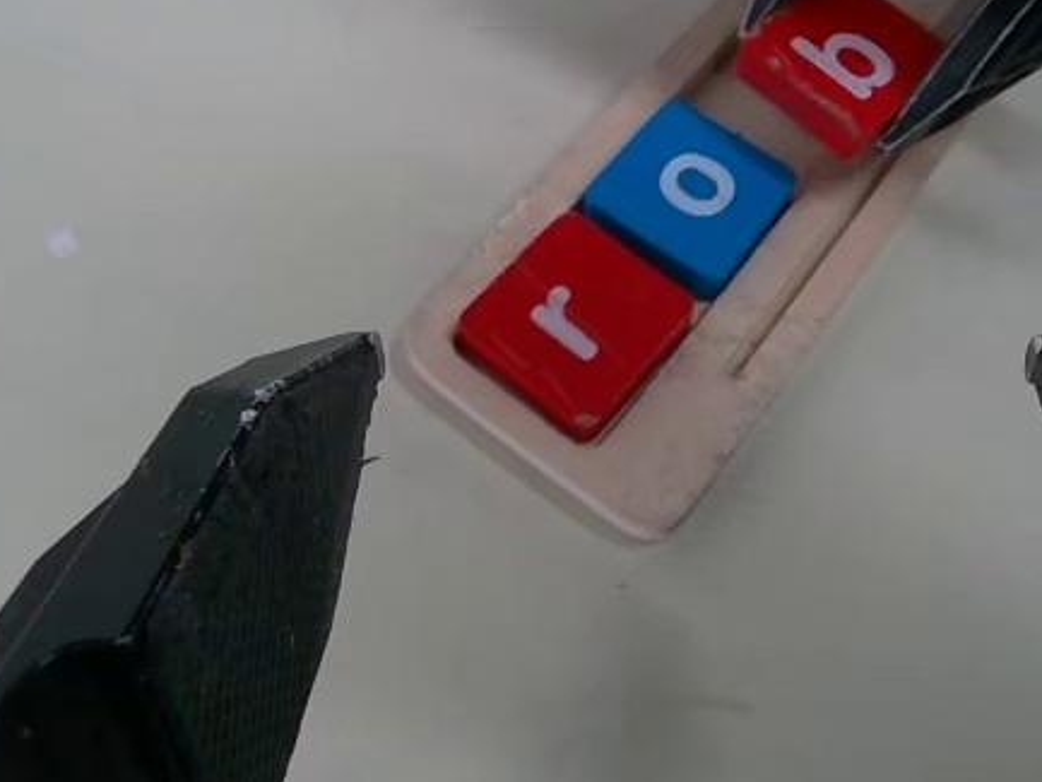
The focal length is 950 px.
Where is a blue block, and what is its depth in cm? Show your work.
Location: (687, 193)
Edges: (626, 146), (758, 242)
Apparent span = sqrt((758 - 626)^2 + (242 - 146)^2) = 163 px
Actual span ≈ 3.1 cm
Depth = focal length * actual span / apparent span = 950 * 3.1 / 163 = 18.1 cm
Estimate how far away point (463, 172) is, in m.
0.19
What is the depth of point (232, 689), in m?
0.07
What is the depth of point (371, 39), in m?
0.20
